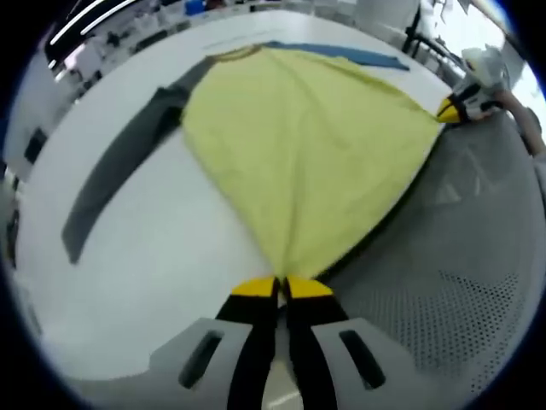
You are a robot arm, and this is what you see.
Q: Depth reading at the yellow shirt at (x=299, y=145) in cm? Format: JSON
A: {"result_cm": 18.0}
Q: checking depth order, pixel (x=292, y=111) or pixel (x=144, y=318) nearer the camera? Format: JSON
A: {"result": "pixel (x=144, y=318)"}
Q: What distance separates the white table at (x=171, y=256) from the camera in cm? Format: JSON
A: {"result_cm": 13.9}
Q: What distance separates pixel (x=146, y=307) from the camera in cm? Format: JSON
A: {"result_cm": 11.7}
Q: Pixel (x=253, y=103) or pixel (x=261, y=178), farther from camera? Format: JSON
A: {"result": "pixel (x=253, y=103)"}
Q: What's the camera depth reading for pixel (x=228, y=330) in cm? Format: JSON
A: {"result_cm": 5.5}
